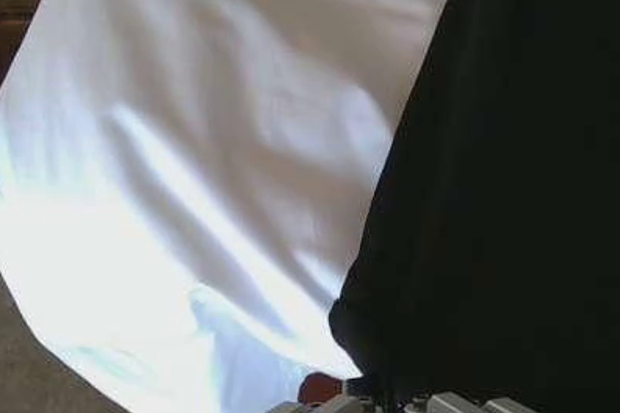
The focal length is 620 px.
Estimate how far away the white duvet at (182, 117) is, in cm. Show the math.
True size ≈ 17.5 cm
Edges: (12, 69), (378, 173)
Size in pixels = √((378 − 12)² + (173 − 69)²) = 380 px
Depth = focal length × true size / size in pixels = 620 × 17.5 / 380 = 28.6 cm
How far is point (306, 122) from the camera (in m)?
0.28
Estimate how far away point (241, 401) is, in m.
0.29
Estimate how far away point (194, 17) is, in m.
0.29
